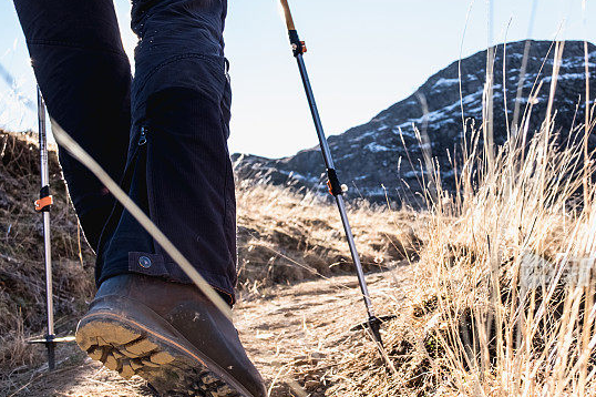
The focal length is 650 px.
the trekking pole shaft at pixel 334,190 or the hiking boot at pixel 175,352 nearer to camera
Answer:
the hiking boot
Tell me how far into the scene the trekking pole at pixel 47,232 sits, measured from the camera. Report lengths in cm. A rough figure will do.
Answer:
148 cm
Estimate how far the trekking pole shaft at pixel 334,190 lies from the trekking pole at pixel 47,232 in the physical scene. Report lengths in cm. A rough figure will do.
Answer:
67 cm
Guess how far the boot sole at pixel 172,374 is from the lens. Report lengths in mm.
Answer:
761 mm
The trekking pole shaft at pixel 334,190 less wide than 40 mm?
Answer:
yes
